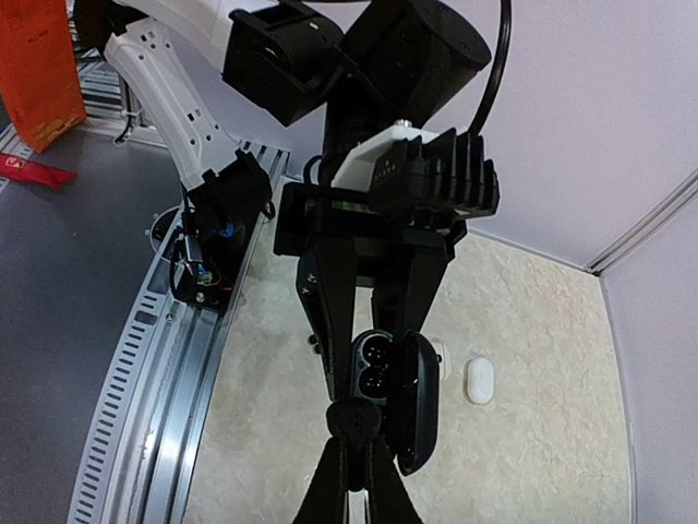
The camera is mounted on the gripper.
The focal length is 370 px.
depth from camera for pixel (320, 498)
about 6.4 cm
When you look at this photo, can you tell me which of the two, pixel (553, 128) or pixel (467, 262), is positioned farther away from the camera that took it?
pixel (467, 262)
Judge whether pixel (579, 253) lies more than 50 cm away from the camera.
yes
I'd like to know the distance between pixel (360, 188) and pixel (467, 262).
about 46.7 cm
What depth does the camera see pixel (464, 404) at?
about 46.6 cm
which one is more distant pixel (360, 188) or pixel (471, 504)
pixel (471, 504)
